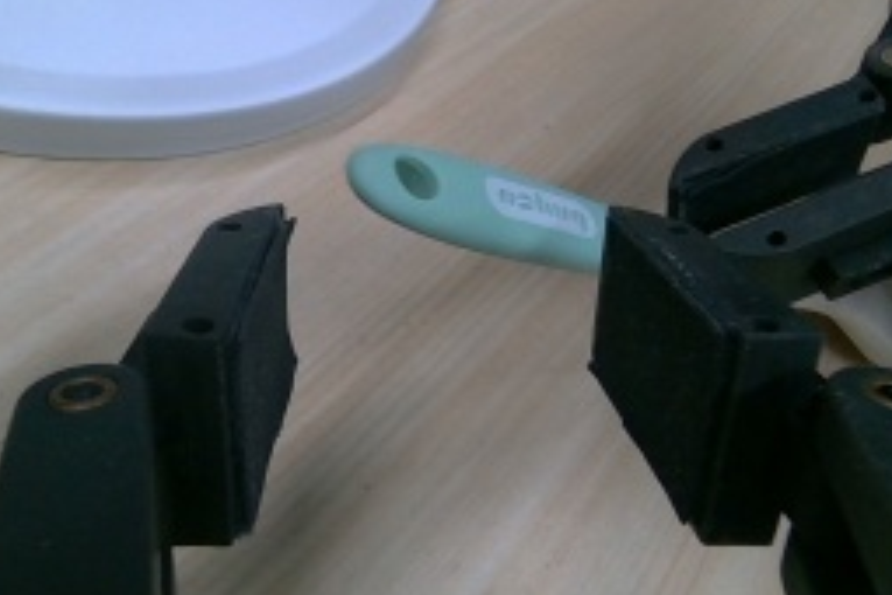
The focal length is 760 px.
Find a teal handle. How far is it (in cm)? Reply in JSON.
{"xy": [470, 204], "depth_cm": 10.6}
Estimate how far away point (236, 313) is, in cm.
7.8
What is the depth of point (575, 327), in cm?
17.3
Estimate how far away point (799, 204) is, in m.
0.129
